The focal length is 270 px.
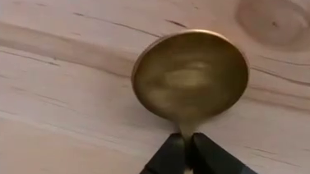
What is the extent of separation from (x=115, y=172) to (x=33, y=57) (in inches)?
2.37

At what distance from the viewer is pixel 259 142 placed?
0.10 m

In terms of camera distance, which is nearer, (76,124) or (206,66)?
(206,66)

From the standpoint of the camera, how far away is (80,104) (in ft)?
0.37

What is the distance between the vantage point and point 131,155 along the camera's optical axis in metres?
0.11

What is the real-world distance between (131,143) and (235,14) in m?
0.07

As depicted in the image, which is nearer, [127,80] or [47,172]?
[127,80]

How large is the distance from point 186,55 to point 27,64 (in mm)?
67

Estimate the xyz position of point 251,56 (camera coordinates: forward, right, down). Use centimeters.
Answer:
(9.3, 3.4, -1.0)

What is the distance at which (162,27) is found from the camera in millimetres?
97

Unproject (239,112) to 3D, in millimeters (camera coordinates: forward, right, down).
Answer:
(99, 32, 10)

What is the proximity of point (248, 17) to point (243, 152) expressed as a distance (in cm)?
5.1

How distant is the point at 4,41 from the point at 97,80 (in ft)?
0.14

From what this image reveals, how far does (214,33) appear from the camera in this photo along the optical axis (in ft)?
0.29

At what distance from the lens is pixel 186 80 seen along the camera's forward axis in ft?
0.31

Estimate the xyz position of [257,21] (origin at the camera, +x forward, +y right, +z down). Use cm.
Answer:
(9.0, 3.5, -2.2)

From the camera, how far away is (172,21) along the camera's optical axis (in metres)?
0.10

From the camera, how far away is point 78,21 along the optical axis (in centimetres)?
10.3

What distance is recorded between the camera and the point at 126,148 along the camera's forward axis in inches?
4.49
